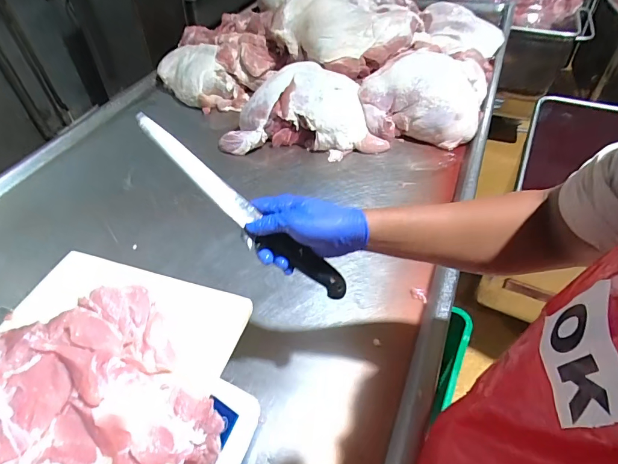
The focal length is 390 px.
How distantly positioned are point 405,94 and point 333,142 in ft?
0.754

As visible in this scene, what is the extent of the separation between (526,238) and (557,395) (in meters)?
0.214

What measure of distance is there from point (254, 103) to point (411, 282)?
0.616 meters

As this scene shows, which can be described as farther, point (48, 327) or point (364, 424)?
point (364, 424)

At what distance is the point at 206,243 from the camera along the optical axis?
0.832 m

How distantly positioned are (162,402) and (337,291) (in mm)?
227

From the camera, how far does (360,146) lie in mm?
1018

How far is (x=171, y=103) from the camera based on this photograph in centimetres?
125.6

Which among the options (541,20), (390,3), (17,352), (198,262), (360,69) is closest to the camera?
(17,352)

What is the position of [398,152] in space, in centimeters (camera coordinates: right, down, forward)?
(23.7, -21.2, 102.8)

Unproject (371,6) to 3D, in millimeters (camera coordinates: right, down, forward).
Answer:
(213, -770, 1327)

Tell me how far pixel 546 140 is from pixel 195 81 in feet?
4.133

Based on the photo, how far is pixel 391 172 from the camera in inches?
38.38

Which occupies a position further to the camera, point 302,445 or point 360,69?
point 360,69

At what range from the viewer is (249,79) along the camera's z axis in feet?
4.105

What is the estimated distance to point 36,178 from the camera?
100.3 centimetres

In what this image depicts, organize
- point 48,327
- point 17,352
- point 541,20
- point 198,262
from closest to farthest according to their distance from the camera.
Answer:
point 17,352 → point 48,327 → point 198,262 → point 541,20

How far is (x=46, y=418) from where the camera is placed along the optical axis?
1.214 feet

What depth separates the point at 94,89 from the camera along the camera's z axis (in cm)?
205.5

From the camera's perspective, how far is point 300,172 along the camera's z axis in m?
1.019

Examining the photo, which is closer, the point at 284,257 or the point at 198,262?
the point at 284,257

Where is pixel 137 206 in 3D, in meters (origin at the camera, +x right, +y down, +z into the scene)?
(-0.393, -0.059, 0.890)

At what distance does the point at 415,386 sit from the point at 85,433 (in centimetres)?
43.5
